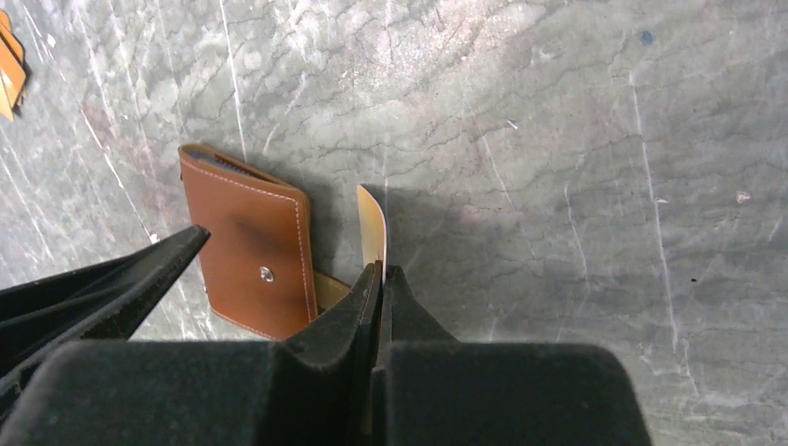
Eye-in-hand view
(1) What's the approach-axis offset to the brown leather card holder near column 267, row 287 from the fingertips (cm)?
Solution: 2.1 centimetres
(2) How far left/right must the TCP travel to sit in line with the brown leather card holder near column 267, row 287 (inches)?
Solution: Left by 2.4 inches
